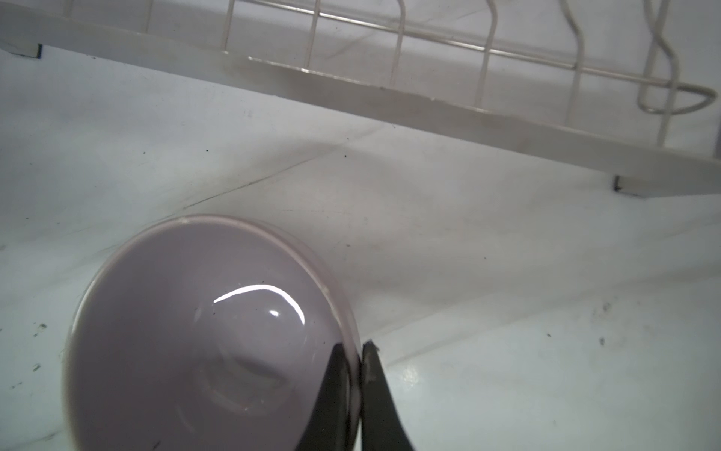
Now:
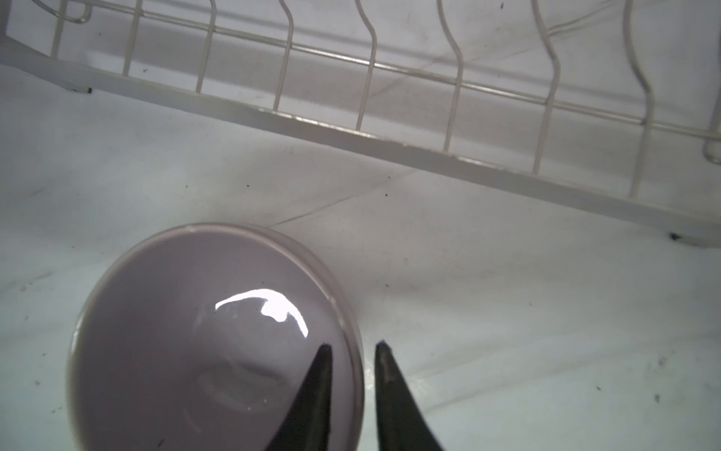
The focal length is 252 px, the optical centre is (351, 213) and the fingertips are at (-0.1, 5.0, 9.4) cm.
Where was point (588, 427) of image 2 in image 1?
[540, 372]
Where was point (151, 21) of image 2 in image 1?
out of view
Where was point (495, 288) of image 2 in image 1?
[450, 242]
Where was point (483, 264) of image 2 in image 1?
[439, 218]
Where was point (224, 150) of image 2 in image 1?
[181, 114]
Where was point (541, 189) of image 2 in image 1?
[483, 124]
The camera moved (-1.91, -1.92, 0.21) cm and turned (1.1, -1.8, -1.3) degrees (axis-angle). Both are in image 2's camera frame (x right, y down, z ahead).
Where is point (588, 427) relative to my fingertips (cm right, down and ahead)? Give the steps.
Match in image 1: (540, 372)
Lens distortion: small, but non-square pixels can throw off triangulation
Estimated depth: about 14.2 cm
Right of the camera: about 13.4 cm
Down from the camera: about 11.3 cm
From the fingertips = (right, down, depth) - fingertips = (13.4, 11.3, 14.2) - (-0.1, 5.0, 9.4) = (13.5, 6.3, 4.8) cm
Between the fingers? no
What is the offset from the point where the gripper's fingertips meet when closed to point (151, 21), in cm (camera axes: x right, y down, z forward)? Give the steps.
Match in image 1: out of view, so can't triangulate
Estimated depth: about 16.1 cm
Right of the camera: about -12.8 cm
Down from the camera: about -11.5 cm
From the fingertips = (right, down, depth) - fingertips = (-12.8, -11.5, 16.1) - (-0.1, 5.0, 9.4) = (-12.7, -16.5, 6.7) cm
Between the fingers? no
